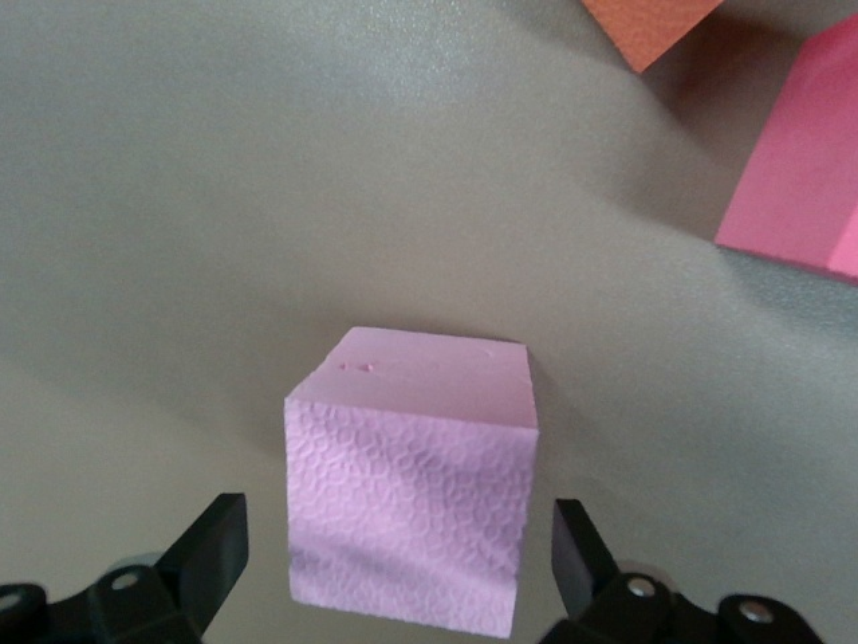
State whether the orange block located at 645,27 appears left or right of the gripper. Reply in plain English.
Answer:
With respect to the fingers, the orange block located at 645,27 is located on the right.
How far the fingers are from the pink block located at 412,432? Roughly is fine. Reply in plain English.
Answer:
The pink block located at 412,432 is located 6 centimeters from the end effector's fingertips.
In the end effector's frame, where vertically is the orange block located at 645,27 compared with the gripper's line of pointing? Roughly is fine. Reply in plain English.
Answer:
Relative to where the jaws point in the wrist view, the orange block located at 645,27 is 14 centimeters up.
